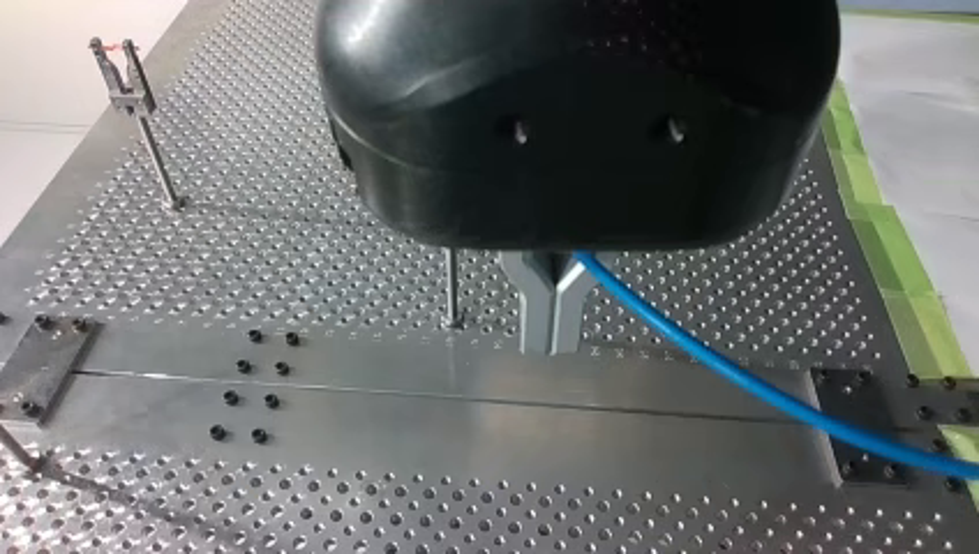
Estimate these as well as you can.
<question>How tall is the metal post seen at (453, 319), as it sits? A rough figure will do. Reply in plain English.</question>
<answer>As it sits, the metal post seen at (453, 319) is 7 centimeters tall.</answer>
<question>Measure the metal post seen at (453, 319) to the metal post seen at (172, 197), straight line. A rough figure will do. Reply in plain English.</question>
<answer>The metal post seen at (453, 319) and the metal post seen at (172, 197) sit about 31 centimeters from each other.</answer>
